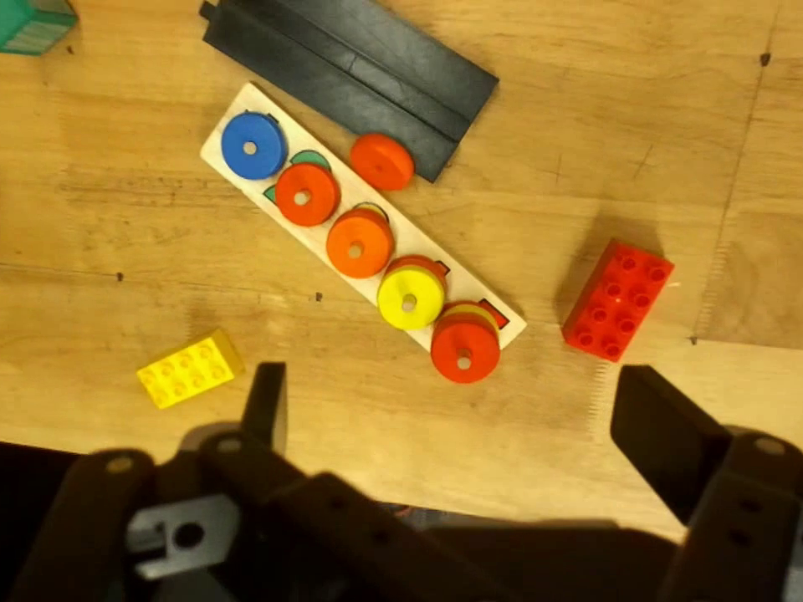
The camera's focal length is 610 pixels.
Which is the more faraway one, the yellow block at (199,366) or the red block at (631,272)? the yellow block
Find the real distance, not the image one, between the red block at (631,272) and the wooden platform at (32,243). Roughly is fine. 380mm
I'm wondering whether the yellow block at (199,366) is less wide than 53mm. yes
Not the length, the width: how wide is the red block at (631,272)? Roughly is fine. 35mm
